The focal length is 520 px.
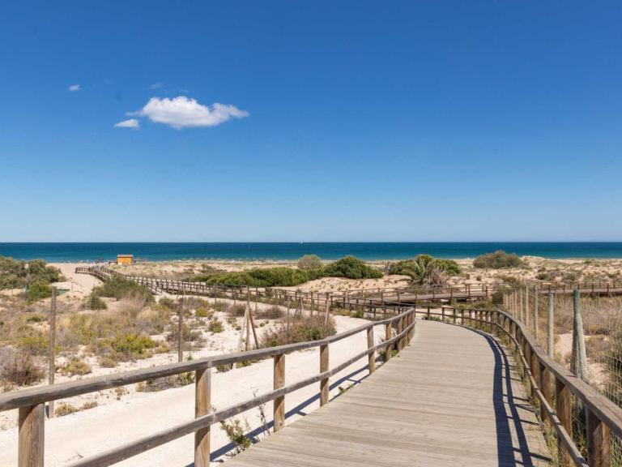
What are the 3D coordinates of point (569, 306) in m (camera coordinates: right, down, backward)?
(13.03, 3.72, -27.17)

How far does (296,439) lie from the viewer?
233 inches

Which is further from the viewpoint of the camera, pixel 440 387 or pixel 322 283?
pixel 322 283

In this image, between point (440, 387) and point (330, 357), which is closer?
point (440, 387)

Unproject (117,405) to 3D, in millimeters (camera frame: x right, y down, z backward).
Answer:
(-4444, 3965, -11552)

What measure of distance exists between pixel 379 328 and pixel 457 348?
10.3 metres

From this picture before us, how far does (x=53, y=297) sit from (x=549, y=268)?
215 ft

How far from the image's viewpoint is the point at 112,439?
8.87m

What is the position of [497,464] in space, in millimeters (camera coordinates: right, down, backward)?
(1889, 2347, -5405)

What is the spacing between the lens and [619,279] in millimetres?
53272

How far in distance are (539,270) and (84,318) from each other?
55.5 metres

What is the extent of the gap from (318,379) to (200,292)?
36.4 meters

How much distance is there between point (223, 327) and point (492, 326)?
1265 centimetres

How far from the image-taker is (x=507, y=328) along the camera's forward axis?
17.9m

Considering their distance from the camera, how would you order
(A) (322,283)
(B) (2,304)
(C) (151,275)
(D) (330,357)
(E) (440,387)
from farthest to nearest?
(C) (151,275) > (A) (322,283) > (B) (2,304) > (D) (330,357) > (E) (440,387)

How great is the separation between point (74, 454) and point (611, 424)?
7906mm

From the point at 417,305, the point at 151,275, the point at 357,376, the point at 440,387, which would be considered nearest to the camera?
the point at 440,387

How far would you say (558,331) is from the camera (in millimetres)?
23077

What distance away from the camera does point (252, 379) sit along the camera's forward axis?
14.1 m

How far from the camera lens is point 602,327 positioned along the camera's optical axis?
10.4 m

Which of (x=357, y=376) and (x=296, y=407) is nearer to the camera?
(x=296, y=407)

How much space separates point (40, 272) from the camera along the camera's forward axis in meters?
49.5

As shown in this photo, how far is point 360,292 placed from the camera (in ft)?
139
